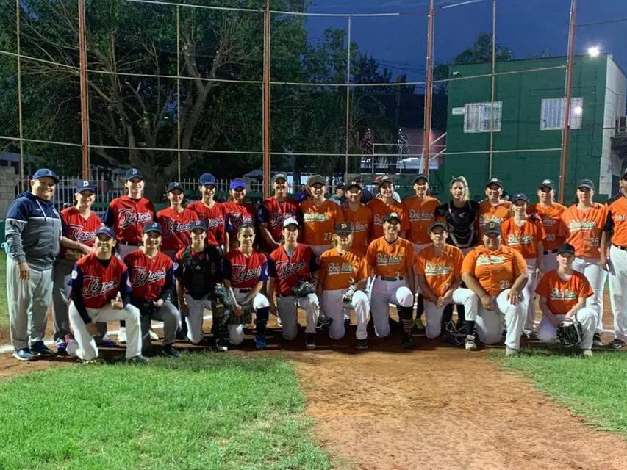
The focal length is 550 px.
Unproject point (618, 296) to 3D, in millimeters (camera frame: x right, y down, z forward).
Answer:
(3409, 686, 6028)

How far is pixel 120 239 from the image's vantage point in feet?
20.4

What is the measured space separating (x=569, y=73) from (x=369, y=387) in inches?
412

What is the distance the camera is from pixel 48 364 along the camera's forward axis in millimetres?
5143

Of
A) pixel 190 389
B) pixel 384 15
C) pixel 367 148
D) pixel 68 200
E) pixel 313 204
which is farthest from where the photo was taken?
pixel 367 148

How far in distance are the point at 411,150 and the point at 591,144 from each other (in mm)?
12932

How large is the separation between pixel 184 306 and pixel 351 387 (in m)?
2.35

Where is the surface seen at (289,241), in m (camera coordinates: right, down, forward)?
(-0.26, 0.07, 6.17)

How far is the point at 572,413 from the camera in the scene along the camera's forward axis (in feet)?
12.8

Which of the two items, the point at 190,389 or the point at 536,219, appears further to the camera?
the point at 536,219

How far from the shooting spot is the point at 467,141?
22.1 meters

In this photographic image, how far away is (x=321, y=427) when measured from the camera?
3.61m

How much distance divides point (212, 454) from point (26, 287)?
3.18 m

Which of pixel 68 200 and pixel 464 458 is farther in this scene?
pixel 68 200

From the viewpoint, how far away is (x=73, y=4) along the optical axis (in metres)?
18.7

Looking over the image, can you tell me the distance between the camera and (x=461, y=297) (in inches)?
238

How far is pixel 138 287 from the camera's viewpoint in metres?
5.50

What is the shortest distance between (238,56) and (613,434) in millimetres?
18141

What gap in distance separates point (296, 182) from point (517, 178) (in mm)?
8759

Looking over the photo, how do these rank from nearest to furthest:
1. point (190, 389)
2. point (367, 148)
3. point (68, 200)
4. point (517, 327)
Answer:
1. point (190, 389)
2. point (517, 327)
3. point (68, 200)
4. point (367, 148)

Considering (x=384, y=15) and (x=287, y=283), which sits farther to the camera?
(x=384, y=15)

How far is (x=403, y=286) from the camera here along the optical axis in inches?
249

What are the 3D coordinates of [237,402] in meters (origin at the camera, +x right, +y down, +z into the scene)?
(-0.55, 1.22, 3.97)
